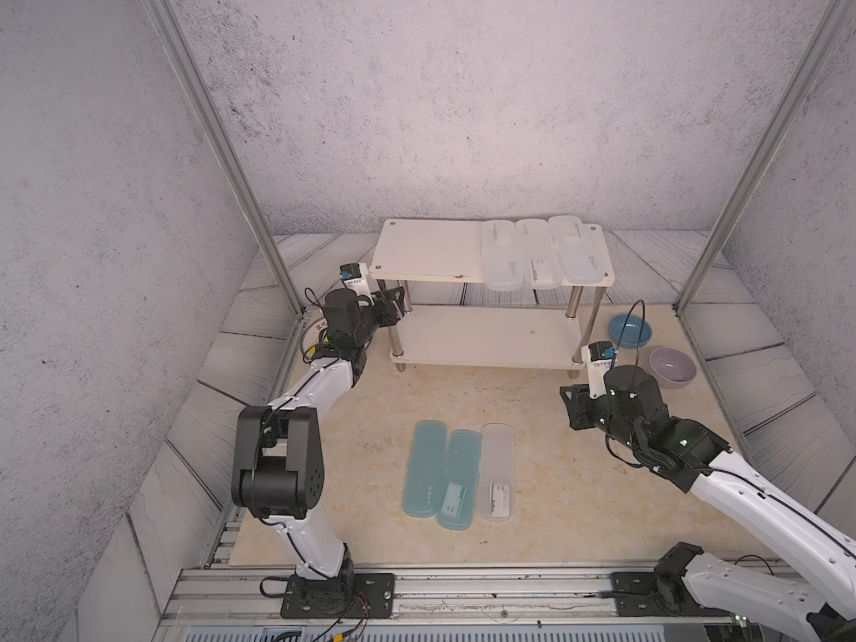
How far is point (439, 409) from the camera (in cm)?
101.1
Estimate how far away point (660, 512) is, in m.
0.85
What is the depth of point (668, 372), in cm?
103.2
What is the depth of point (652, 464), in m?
0.53
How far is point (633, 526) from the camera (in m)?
0.83
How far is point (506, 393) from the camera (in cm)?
104.3
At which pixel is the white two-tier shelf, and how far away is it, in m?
(440, 304), 1.276 m
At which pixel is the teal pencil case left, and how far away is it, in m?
(424, 476), 0.890 m
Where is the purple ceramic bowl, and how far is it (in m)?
(670, 367), 1.053 m
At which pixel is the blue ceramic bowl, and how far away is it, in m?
(627, 330), 1.132 m
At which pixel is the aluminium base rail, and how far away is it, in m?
(512, 599), 0.756 m
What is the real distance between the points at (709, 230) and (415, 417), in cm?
91.1
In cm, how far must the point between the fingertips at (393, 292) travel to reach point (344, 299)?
21.0
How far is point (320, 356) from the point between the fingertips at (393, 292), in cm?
27.4
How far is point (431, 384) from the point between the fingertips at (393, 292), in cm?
27.8
